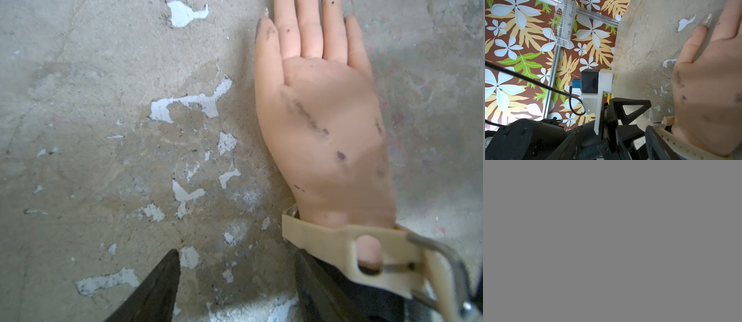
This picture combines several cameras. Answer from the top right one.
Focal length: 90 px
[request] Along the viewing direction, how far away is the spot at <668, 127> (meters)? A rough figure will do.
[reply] 0.13 m
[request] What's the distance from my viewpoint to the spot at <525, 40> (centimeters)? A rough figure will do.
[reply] 61 cm
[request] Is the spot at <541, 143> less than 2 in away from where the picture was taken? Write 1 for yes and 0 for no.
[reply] 0
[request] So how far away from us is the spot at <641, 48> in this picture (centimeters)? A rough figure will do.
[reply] 31 cm
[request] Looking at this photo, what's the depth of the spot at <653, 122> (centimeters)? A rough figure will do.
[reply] 21 cm
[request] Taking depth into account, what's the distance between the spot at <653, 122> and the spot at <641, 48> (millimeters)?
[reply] 216 mm
